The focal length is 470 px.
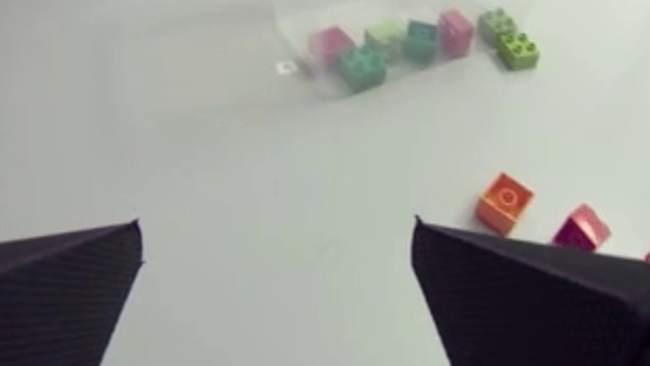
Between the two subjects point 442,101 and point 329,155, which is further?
point 442,101

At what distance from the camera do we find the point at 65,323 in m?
0.071

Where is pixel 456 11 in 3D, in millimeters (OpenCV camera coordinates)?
(116, -143, 377)

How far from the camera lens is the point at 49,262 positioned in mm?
66

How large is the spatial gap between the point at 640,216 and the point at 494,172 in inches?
5.38

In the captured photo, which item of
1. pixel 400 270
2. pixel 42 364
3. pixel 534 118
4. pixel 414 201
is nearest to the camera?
pixel 42 364

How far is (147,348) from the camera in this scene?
0.909 ft

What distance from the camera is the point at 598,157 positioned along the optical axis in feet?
1.200

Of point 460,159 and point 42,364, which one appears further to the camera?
point 460,159

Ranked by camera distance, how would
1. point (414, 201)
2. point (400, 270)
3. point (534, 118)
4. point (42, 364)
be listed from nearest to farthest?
point (42, 364), point (400, 270), point (414, 201), point (534, 118)

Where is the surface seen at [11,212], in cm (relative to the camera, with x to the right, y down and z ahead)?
(-25.7, 3.3, 33.1)

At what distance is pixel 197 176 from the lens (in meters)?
0.358

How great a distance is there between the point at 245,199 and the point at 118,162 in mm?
117

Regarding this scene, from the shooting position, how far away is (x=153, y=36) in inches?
18.37

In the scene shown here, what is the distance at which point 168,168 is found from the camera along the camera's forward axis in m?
0.362

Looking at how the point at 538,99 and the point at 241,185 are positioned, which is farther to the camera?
the point at 538,99

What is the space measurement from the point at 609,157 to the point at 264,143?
301 millimetres

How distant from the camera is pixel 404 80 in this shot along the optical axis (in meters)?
0.422

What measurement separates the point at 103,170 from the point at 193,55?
0.154m

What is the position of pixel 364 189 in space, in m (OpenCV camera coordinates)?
(0.030, 0.005, 0.352)

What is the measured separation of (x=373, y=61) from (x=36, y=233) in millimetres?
310

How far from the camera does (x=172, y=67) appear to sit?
434mm

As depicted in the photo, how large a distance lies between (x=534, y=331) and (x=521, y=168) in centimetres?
32.2
